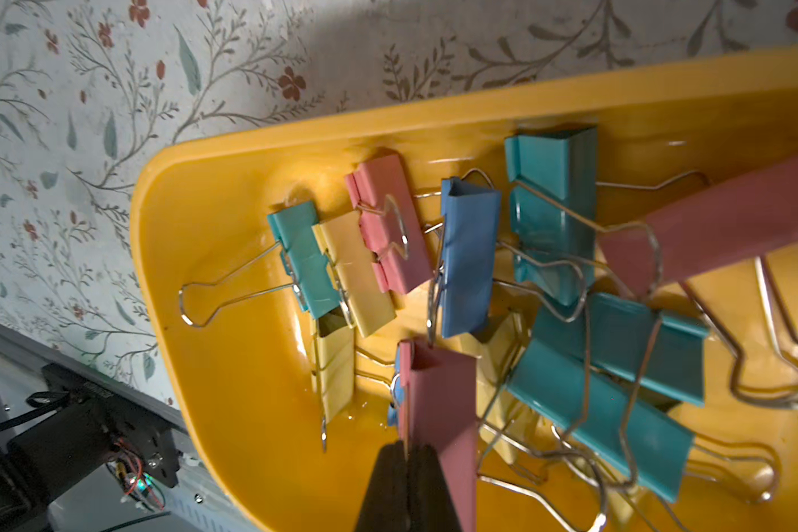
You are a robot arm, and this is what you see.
**Question:** Determine whether the pink clip at (377, 182) is narrower than 0.054 meters.
**Answer:** Yes

